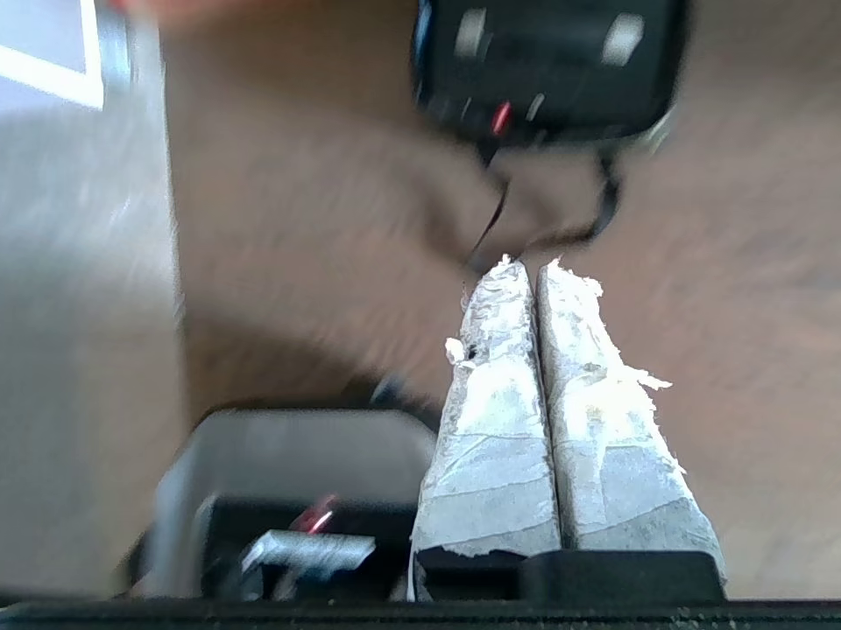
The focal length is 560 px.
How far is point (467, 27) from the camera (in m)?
0.630
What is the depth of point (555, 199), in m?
0.768
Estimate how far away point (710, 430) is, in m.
0.743
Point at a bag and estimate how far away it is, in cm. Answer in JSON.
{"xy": [540, 73], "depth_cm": 62.3}
